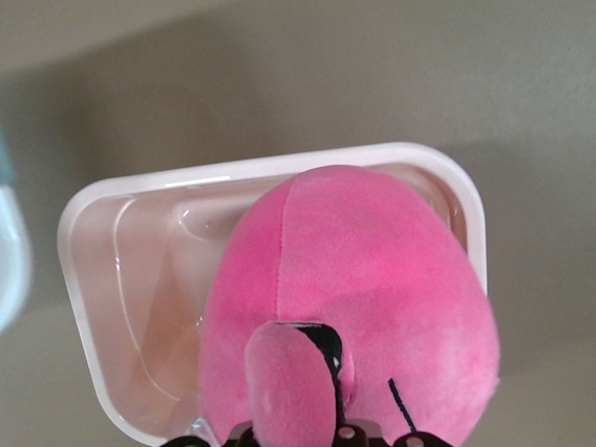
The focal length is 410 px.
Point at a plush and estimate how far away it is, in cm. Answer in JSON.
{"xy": [341, 249], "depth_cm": 18.6}
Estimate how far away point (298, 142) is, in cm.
41.5
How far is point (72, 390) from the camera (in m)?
0.525
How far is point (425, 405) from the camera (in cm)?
19.0
